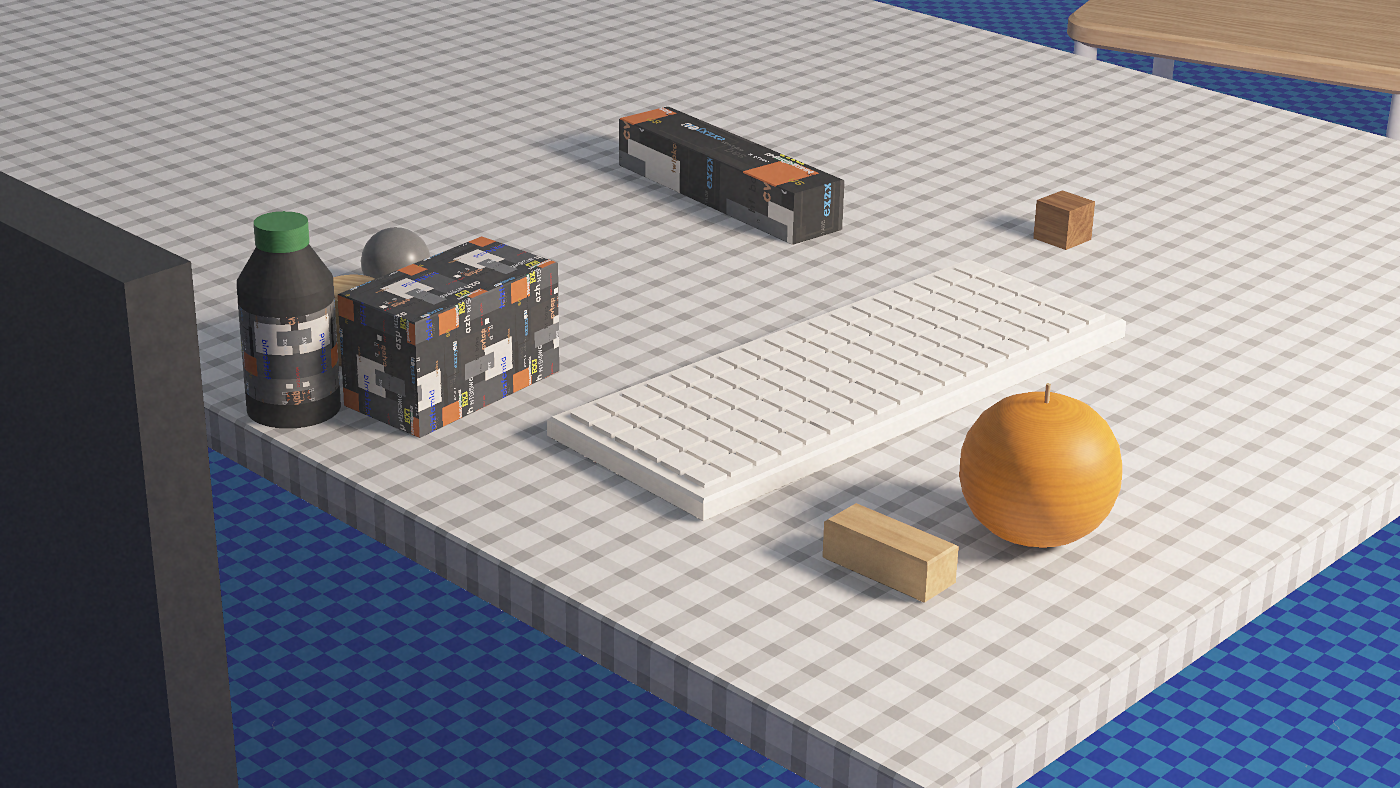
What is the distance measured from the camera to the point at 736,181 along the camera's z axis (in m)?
1.560

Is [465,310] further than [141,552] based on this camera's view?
Yes

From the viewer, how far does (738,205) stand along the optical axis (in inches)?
61.64

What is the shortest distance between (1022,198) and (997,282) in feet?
0.657

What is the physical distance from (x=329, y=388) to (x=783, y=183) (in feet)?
1.299

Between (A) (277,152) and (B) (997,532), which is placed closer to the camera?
(B) (997,532)

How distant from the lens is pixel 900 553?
1.112 meters

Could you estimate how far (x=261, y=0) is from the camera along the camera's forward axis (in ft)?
6.687

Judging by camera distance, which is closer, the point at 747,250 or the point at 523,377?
the point at 523,377

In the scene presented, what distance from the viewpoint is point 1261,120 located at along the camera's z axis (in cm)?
178.3

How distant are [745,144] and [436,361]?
0.422m

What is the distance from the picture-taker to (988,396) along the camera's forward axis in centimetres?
132.3

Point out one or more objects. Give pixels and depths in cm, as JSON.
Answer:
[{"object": "block", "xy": [890, 552], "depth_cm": 111.6}, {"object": "keyboard", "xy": [831, 386], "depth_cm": 129.5}]

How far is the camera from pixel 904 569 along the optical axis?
1114 mm

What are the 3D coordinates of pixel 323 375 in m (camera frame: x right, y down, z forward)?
(-0.213, -0.010, 1.269)

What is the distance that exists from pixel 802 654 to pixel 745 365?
28.7 cm

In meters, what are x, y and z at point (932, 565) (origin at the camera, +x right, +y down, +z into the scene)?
(0.115, 0.085, 1.106)

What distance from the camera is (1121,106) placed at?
1.808m
